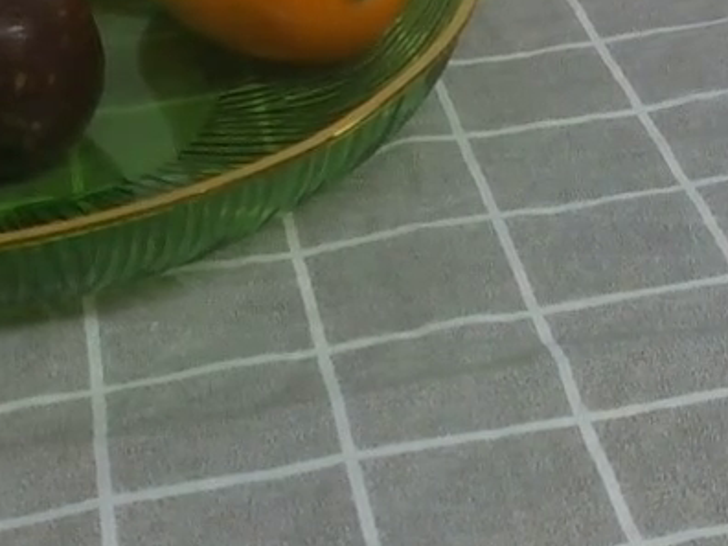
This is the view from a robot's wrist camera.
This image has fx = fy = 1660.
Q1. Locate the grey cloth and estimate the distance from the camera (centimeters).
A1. (578, 497), 31.7 cm

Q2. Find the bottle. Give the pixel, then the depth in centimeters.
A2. There isn't a bottle in this view.

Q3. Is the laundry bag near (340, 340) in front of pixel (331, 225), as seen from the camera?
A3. I'd need a view that shows the laundry bag, and this one doesn't.

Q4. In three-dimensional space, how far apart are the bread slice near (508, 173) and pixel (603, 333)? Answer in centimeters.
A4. There isn't a bread slice in this view.

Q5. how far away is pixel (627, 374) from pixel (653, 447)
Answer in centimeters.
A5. Approx. 2.4 cm

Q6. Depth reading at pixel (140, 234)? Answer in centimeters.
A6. Approx. 36.0 cm

